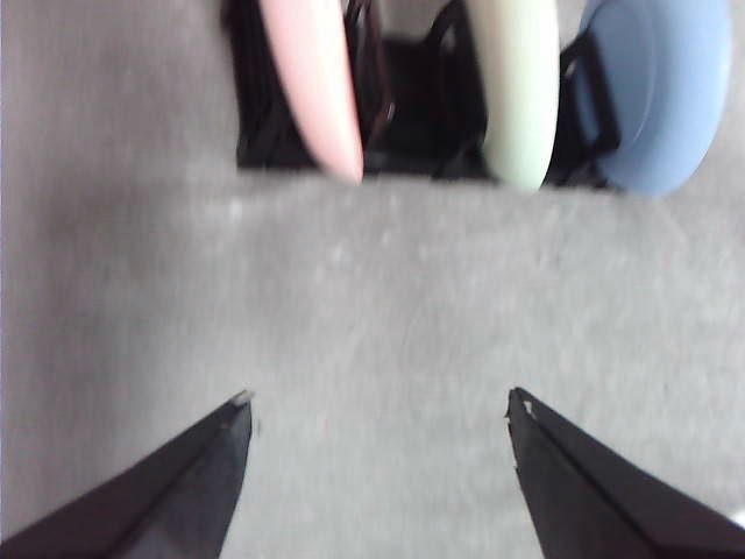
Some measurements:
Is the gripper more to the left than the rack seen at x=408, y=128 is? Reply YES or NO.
YES
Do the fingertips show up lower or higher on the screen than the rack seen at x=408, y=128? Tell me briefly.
In the 2D image, the fingertips appear lower than the rack seen at x=408, y=128.
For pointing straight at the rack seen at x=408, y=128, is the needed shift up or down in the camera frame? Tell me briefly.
Up, as the camera sees it.
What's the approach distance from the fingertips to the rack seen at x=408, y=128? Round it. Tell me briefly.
Roughly 0.34 meters ahead of the tips.
